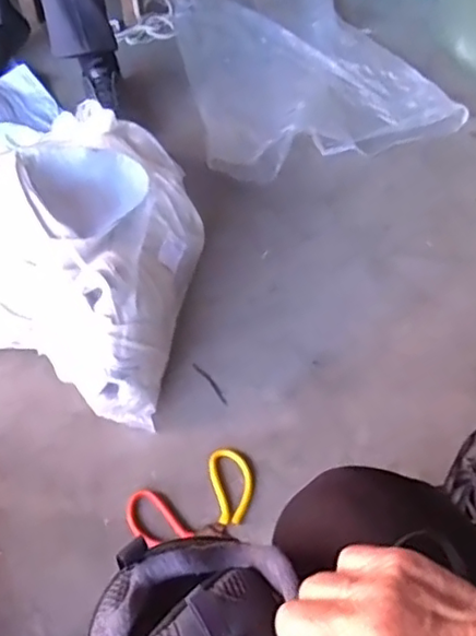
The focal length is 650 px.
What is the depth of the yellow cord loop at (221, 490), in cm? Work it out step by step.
Endpoints: (224, 448), (239, 525)
Actual span ≈ 10.2 cm
Span in the image = √((239 − 224)² + (525 − 448)²) = 78 px
Distance = focal length × actual span / span in the image = 650 × 10.2 / 78 = 85.0 cm
